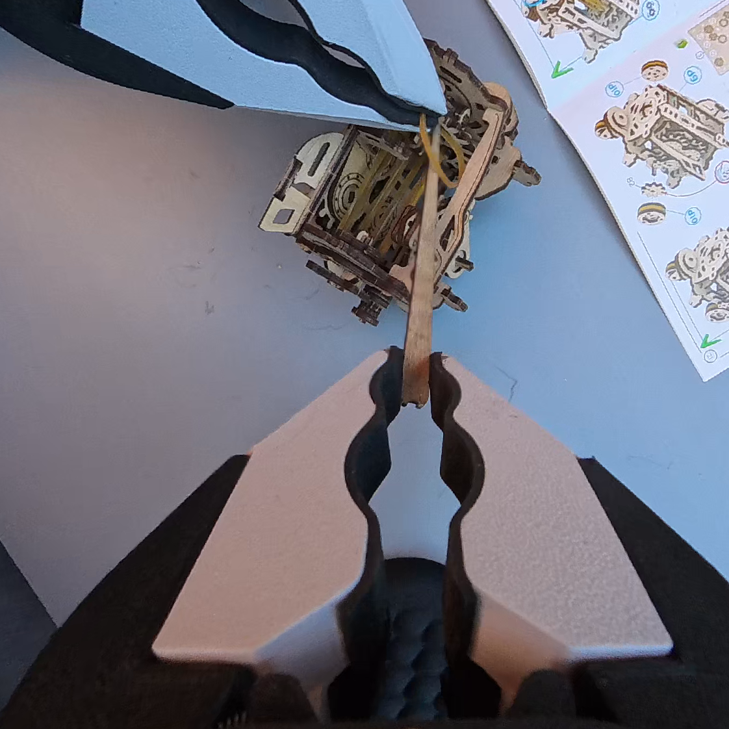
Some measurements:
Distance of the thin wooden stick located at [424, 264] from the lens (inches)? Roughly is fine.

6 inches.

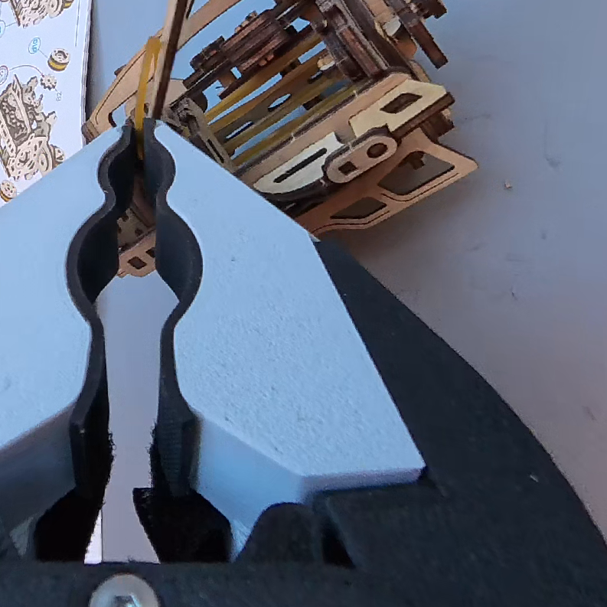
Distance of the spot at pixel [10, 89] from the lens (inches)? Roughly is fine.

10 inches.

